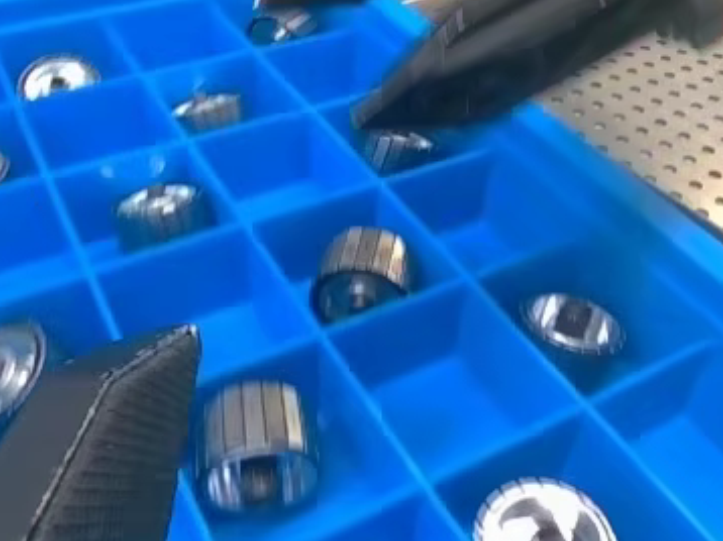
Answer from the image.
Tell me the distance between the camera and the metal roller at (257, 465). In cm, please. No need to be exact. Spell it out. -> twenty-two centimetres
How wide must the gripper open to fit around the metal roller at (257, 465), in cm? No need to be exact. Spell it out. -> three centimetres
